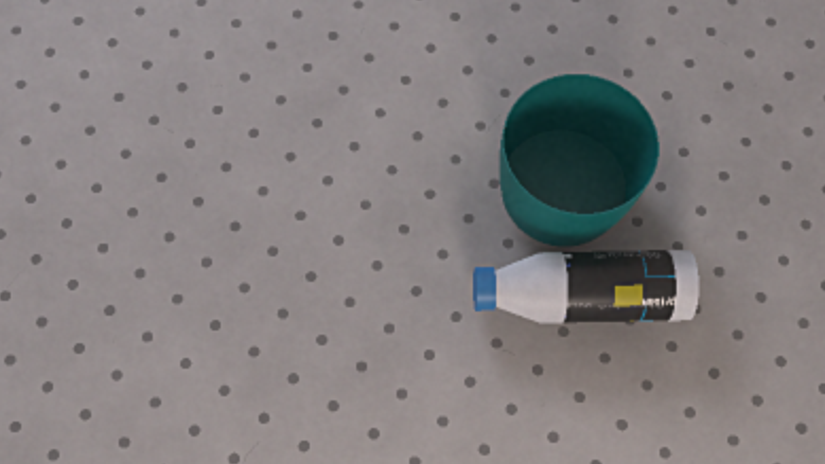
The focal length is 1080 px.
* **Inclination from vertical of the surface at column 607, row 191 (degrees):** 90
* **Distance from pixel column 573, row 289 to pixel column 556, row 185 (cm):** 10.0
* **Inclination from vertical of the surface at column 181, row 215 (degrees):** 90
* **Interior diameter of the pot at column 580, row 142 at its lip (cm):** 10.2
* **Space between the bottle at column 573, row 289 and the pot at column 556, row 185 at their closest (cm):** 1.0
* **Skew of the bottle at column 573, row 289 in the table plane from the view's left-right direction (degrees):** 2
